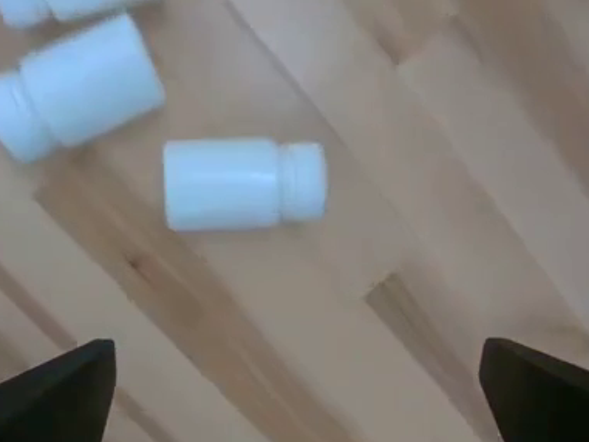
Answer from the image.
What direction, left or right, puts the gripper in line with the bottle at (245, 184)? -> Left.
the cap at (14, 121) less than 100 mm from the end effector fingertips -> No.
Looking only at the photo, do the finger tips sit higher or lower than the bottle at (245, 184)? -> Lower.
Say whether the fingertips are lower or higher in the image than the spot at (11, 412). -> Higher.
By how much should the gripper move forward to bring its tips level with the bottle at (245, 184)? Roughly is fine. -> ~12 cm.
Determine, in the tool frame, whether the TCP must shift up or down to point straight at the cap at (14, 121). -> Up.
